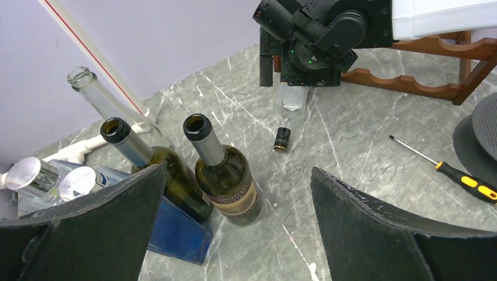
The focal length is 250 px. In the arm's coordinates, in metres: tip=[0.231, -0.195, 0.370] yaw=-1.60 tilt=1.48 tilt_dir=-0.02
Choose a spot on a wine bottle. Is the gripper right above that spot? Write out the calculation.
Wine bottle: at (223, 175)
Spot straight below the gripper: (268, 264)
Error right in the picture ≈ -0.044 m
Error up in the picture ≈ 0.078 m
Picture right, in the arm's axes = (cos(yaw), sin(yaw)) = (cos(-1.60), sin(-1.60)) = (-0.029, -1.000)
Picture up, in the arm's axes = (-sin(yaw), cos(yaw)) = (1.000, -0.029)
Move = error right × picture right + error up × picture up = -0.044 × (-0.029, -1.000) + 0.078 × (1.000, -0.029) = (0.079, 0.042) m
Target = tip + move = (0.231, -0.195) + (0.079, 0.042) = (0.310, -0.153) m
Length of the move = √(0.079² + 0.042²) = 0.089 m
Lined up (within 0.02 m)? 0.089 ≥ 0.02, so no
